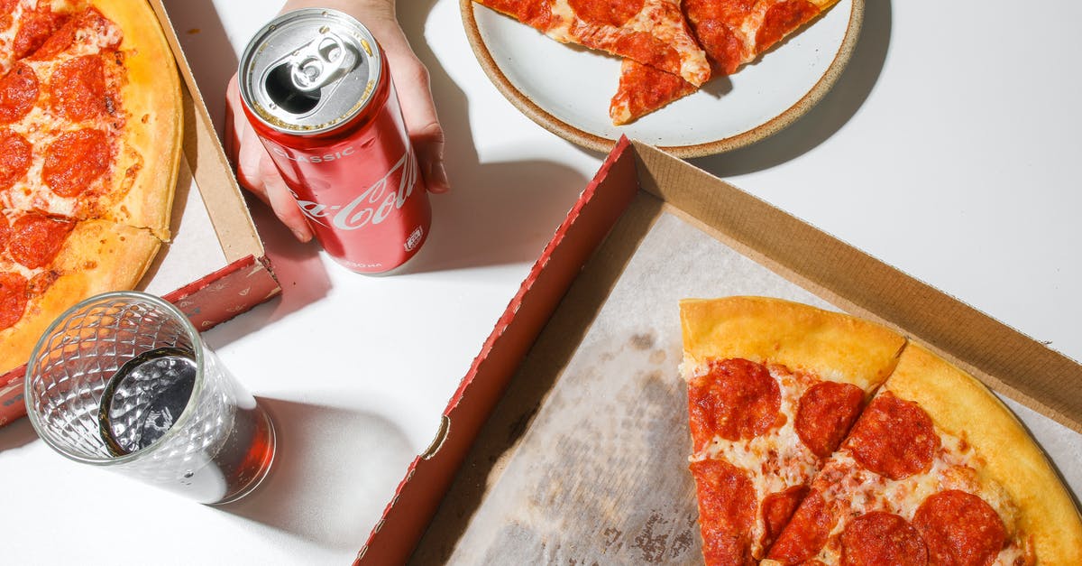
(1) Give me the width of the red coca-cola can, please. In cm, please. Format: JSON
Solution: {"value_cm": 5.4}
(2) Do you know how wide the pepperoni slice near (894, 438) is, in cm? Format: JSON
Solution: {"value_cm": 4.2}
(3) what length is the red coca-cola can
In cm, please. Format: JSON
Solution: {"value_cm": 11.1}
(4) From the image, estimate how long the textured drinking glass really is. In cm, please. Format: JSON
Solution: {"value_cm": 11.6}
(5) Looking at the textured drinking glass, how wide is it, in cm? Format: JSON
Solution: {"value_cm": 7.5}
